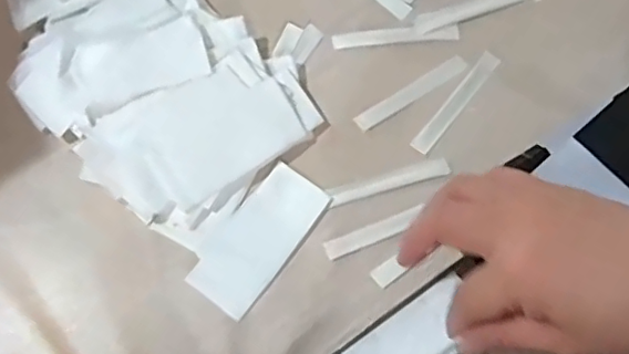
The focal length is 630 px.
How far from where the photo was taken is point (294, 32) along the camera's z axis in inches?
17.94

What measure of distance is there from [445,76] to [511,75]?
4.6cm

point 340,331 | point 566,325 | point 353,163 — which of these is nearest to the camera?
point 566,325

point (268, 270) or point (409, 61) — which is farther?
point (409, 61)

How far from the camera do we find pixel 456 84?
1.461ft

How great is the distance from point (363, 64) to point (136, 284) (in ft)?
0.714

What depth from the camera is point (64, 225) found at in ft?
1.373

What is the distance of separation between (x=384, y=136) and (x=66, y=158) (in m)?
0.218

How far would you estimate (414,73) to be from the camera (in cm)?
45.3

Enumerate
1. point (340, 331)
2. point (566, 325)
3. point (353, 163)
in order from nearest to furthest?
1. point (566, 325)
2. point (340, 331)
3. point (353, 163)

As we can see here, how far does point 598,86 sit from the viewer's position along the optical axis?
1.450ft

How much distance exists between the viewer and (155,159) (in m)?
0.405

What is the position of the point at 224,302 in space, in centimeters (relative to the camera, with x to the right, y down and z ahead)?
(-5.7, 8.0, 40.1)

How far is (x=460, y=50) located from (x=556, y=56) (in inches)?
2.70

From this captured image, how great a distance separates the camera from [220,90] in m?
0.418

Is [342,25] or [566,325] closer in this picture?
[566,325]

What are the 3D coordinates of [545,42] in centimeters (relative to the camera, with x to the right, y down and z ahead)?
(16.6, -9.7, 45.5)

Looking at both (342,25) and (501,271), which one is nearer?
(501,271)

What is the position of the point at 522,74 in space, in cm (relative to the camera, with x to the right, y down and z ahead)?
(14.6, -7.2, 44.6)

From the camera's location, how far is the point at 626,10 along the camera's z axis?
0.465 metres

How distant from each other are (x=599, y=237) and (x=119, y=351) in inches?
11.15

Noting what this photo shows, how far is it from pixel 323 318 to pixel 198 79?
0.174 metres

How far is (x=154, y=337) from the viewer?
1.295 feet
